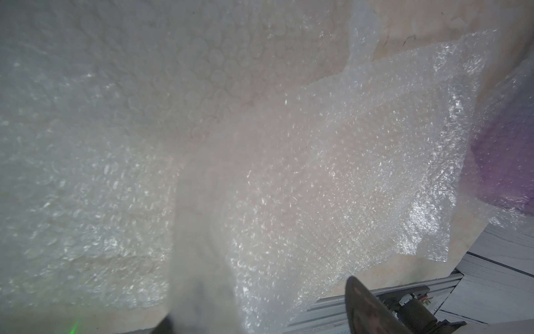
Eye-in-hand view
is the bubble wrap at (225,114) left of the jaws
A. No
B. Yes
B

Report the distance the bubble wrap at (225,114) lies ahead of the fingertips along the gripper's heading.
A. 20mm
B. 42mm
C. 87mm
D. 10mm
C

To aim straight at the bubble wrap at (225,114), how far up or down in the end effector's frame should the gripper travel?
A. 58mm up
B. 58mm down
A

